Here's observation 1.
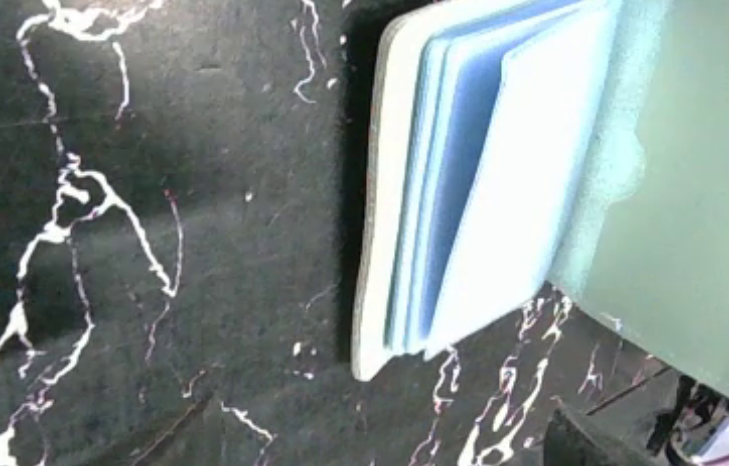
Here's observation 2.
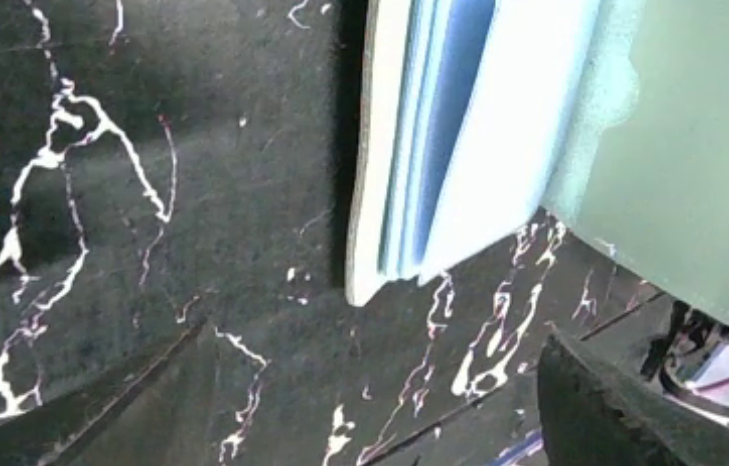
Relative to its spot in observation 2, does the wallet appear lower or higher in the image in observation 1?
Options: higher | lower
lower
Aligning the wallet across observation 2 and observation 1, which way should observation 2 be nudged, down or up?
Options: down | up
down
